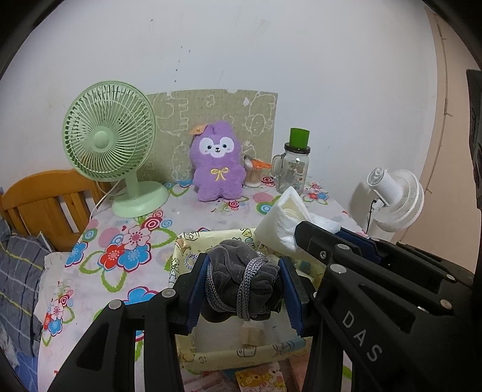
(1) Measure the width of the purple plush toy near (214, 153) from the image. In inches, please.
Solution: 4.8
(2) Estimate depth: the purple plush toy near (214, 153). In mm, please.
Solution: 444
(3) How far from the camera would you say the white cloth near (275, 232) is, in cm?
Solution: 13.5
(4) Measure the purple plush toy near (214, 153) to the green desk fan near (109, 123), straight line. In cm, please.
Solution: 26.5
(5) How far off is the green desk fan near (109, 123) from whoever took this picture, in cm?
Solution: 24.1
